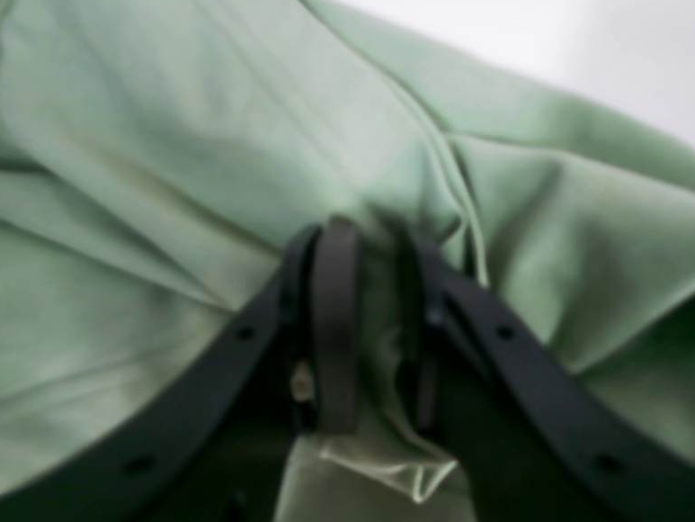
**Depth estimate for the spot at (463, 130), please. In cm, please.**
About 10.8 cm

**Roughly how far is the spot at (167, 259) from the spot at (463, 130) in the actual scene (cm)?**
About 7.5 cm

**Tell me the distance from the viewpoint to the spot at (52, 288). In cm, please.**
About 12.7 cm

**Estimate how far from the lens the spot at (167, 259) is. In cm, please.**
About 12.0 cm

**distance from camera to the spot at (105, 142) (cm)?**
About 11.9 cm

**I want to know how far the spot at (81, 182) is from the camera. In cm, please.**
About 11.8 cm

**What's the straight distance from the spot at (426, 13) over to the spot at (105, 142) (cm)?**
About 8.0 cm

